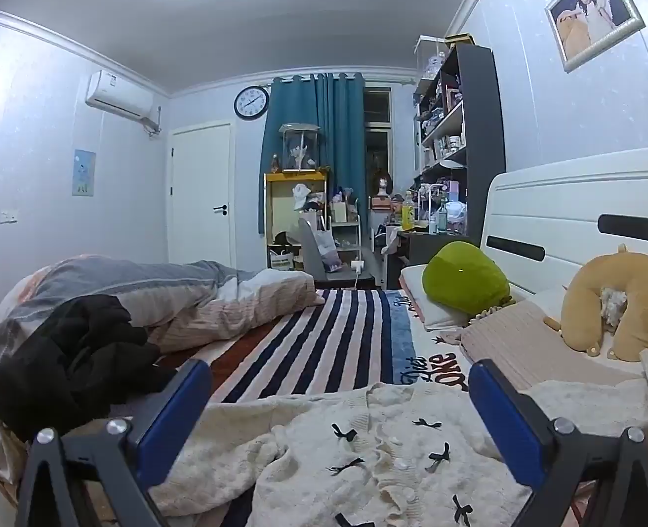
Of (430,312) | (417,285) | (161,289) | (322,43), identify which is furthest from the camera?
(322,43)

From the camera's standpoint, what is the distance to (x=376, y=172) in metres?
3.243

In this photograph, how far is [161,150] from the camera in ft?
10.964

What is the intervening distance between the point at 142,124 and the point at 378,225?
3069 mm

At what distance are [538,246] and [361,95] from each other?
2755 mm

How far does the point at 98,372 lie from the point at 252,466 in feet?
0.870

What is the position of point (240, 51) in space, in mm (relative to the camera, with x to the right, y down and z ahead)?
(-934, -2280, 2587)

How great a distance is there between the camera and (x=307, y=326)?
108.6cm

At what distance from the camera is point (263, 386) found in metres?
0.674

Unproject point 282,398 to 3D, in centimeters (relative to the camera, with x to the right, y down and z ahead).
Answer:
(-8.2, 25.8, 53.6)

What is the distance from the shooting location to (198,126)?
3329mm

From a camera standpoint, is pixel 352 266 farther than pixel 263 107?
No

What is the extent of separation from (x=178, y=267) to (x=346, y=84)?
3020 mm

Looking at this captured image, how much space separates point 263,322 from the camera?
105.8 cm

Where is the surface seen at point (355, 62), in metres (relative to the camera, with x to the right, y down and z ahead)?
(0.326, -2.311, 2.907)

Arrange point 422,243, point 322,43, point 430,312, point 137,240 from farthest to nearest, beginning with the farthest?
point 137,240
point 322,43
point 422,243
point 430,312

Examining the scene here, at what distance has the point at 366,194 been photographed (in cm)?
318.6

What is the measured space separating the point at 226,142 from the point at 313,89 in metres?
1.200

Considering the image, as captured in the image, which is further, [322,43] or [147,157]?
[147,157]

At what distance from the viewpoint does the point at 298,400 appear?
558 mm

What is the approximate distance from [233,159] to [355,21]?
6.832ft

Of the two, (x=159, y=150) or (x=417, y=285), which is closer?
(x=417, y=285)

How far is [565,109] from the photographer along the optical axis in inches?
32.95
